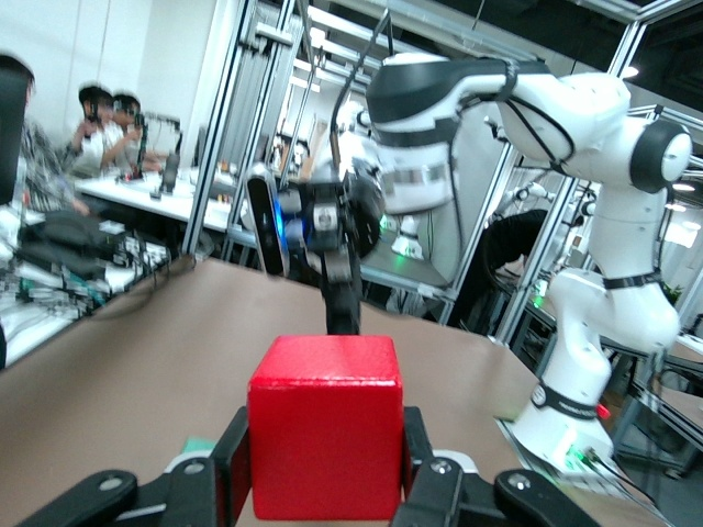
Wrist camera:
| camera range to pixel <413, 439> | 13.3 cm |
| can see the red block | 1 |
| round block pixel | Not in view |
